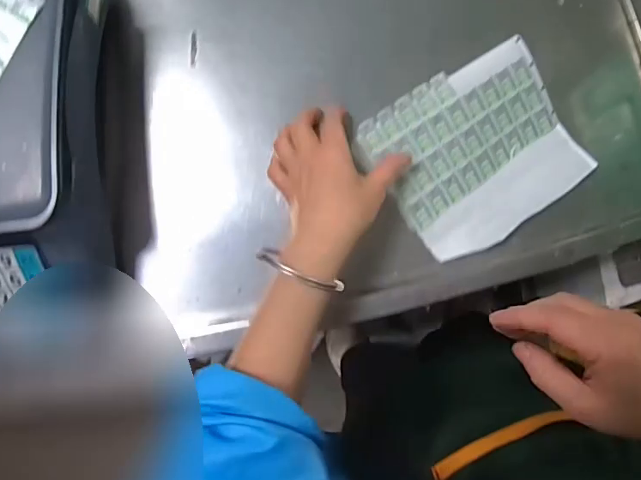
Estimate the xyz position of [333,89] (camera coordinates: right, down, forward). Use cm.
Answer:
(1.1, -14.3, 49.0)

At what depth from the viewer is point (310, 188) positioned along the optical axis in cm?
40.9

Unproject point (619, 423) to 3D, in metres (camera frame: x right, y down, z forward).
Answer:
(0.162, 0.112, 0.252)

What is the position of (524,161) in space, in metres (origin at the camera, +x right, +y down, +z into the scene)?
(0.202, -0.075, 0.489)

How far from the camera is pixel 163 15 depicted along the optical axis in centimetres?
48.9

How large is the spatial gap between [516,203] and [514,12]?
0.21 m

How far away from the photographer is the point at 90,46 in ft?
1.38

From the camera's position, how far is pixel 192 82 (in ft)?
1.62

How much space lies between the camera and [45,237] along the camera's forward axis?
1.254 ft

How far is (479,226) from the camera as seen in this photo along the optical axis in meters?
0.48

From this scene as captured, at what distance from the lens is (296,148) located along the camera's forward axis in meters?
0.43

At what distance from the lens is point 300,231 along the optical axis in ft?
1.29

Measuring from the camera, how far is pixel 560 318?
0.881ft
